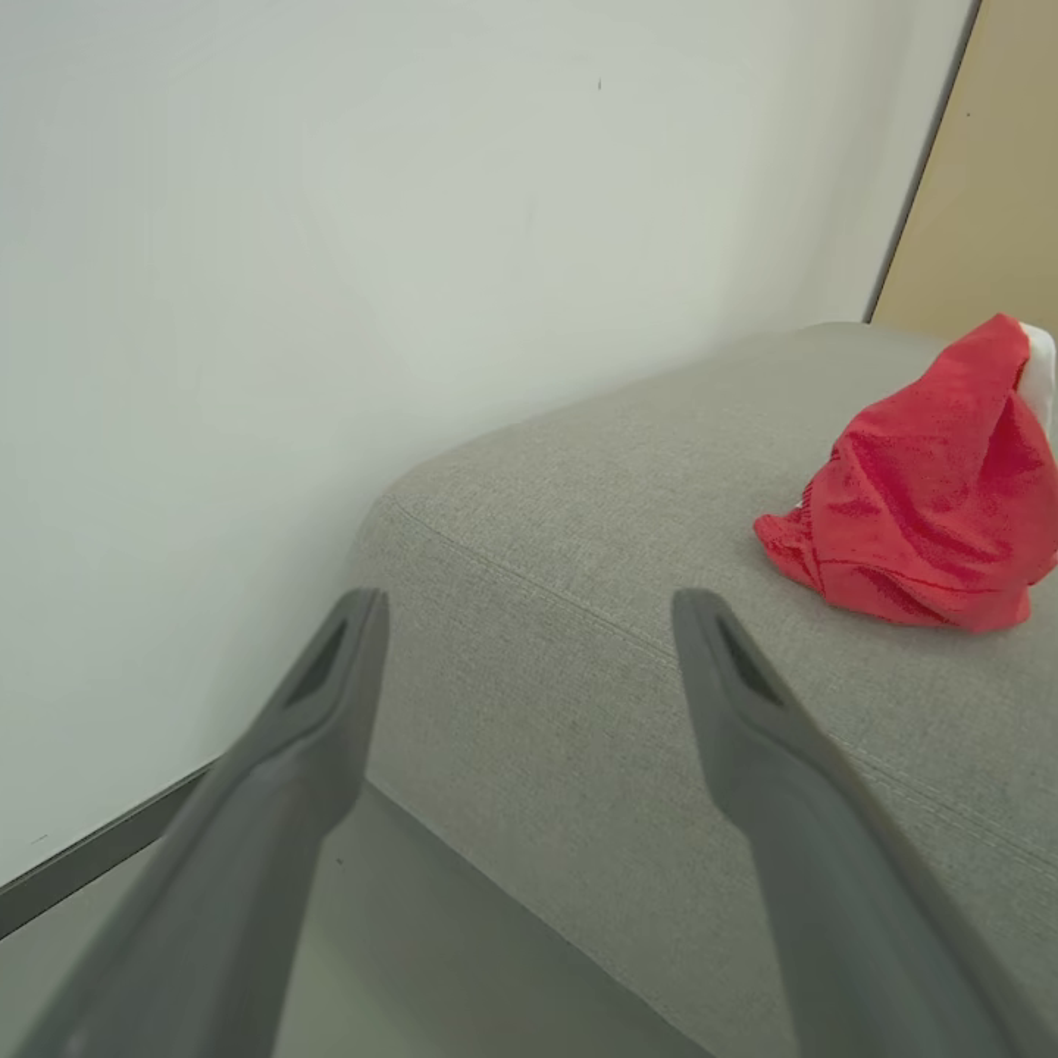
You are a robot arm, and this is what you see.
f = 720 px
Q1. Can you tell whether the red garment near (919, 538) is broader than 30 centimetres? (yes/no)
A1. No

